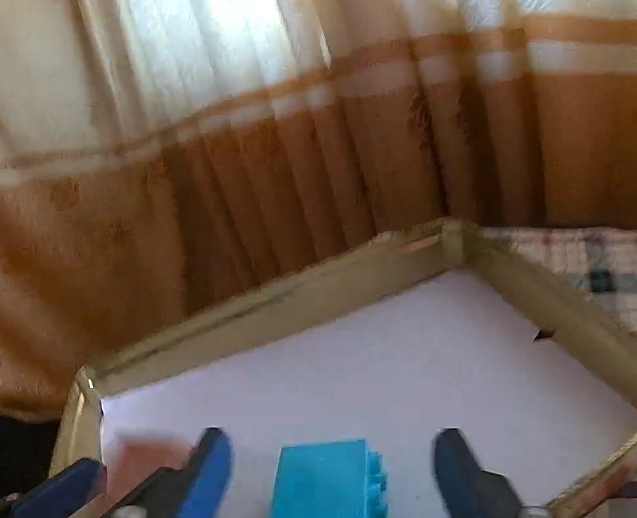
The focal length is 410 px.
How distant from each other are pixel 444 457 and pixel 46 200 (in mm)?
1021

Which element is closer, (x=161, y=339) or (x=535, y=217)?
(x=161, y=339)

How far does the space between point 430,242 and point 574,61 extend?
0.921ft

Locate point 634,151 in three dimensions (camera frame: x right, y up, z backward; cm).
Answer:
(35.2, 14.2, -34.6)

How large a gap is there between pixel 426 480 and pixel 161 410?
174mm

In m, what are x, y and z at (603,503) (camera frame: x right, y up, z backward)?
(0.128, -0.101, -0.121)

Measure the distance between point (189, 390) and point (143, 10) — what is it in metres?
1.072

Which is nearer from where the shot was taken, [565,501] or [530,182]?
[565,501]

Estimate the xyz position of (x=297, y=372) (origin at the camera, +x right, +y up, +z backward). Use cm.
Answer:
(-1.3, -7.0, -24.5)

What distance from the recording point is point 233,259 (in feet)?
3.889

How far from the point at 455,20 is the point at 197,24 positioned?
54.3 cm

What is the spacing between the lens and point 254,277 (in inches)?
46.59

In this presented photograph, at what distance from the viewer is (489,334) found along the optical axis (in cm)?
22.6

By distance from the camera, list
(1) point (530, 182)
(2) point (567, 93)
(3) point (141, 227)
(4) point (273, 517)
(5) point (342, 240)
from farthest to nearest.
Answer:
(3) point (141, 227)
(5) point (342, 240)
(1) point (530, 182)
(2) point (567, 93)
(4) point (273, 517)

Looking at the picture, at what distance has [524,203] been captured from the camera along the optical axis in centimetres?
46.6

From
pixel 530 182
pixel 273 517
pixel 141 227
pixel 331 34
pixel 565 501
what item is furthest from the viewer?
pixel 141 227

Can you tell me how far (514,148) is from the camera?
1.441 ft

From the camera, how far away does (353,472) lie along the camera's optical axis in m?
0.140

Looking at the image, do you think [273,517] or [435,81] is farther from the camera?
[435,81]

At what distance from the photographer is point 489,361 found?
20.9cm

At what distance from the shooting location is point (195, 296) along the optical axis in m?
1.195

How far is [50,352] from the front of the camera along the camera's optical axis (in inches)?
32.00

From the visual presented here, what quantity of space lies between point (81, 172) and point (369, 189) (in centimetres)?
73.9
